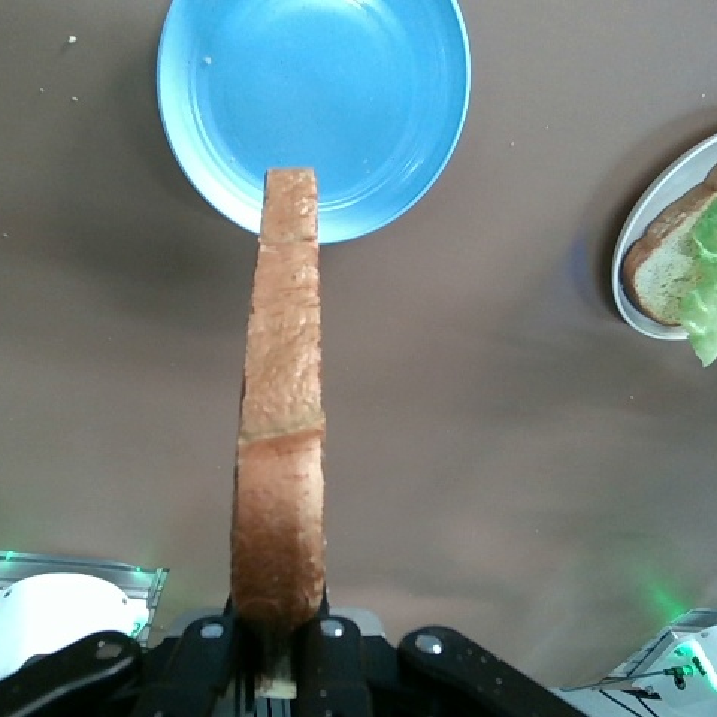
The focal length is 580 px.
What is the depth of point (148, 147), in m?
0.388
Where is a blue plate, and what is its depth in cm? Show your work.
Position in the image: (314, 112)
Edges: (162, 122), (463, 122)
Span in the image = 463 - 162 = 301 px
Real span ≈ 19.6 cm
Distance from the camera = focal length * real span / span in the image = 580 * 19.6 / 301 = 37.8 cm
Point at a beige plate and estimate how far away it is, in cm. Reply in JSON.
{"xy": [640, 317], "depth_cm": 51.4}
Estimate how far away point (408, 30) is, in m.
0.361
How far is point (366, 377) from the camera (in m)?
0.536
